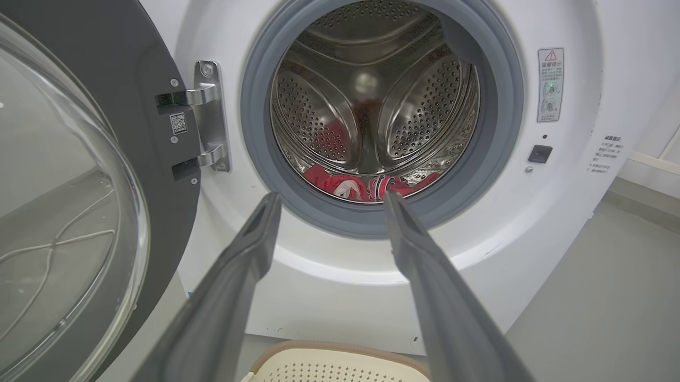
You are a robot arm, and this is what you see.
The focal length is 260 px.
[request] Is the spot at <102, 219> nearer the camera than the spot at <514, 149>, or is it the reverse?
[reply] The spot at <102, 219>.
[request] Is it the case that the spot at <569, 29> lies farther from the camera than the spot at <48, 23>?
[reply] Yes.
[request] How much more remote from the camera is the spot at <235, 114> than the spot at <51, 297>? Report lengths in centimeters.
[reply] Approximately 11.4 cm.
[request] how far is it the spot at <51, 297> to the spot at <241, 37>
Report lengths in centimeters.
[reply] Approximately 31.0 cm.
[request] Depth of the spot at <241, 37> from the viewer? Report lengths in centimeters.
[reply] Approximately 28.9 cm.
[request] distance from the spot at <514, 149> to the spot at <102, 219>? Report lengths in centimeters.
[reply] Approximately 45.0 cm.
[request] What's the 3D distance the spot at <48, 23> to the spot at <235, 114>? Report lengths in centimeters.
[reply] Approximately 18.2 cm.
